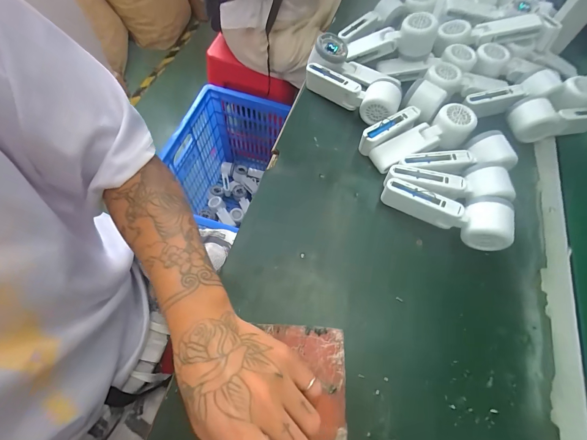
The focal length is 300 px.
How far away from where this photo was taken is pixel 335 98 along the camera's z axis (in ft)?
1.640

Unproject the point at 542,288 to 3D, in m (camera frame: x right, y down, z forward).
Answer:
(0.315, 0.087, 0.376)

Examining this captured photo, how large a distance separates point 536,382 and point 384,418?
181mm

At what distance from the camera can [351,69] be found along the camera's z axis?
51.1cm

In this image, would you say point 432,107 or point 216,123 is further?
point 216,123

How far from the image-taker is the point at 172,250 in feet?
0.948

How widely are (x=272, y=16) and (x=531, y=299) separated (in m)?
0.829

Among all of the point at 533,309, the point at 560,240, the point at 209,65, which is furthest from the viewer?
the point at 209,65

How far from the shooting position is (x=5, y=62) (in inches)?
8.49

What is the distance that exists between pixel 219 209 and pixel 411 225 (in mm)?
892

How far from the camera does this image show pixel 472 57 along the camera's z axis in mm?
515

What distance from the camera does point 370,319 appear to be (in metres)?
0.361

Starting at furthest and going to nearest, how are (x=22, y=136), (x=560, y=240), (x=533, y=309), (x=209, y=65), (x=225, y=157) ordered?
(x=225, y=157) > (x=209, y=65) > (x=560, y=240) > (x=533, y=309) > (x=22, y=136)

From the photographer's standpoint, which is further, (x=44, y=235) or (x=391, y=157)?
(x=391, y=157)

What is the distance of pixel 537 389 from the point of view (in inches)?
12.98

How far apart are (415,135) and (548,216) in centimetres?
22.8

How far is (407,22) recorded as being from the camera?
0.499 meters

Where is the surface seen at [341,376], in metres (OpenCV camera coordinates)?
(0.048, 0.155, 0.295)

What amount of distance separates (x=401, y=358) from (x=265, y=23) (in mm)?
851

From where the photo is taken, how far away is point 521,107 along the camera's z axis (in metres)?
0.470

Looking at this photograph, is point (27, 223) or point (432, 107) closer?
point (27, 223)

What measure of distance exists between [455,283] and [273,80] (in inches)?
31.59

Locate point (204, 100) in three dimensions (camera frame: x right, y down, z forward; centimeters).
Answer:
(-29.3, -39.4, 97.8)
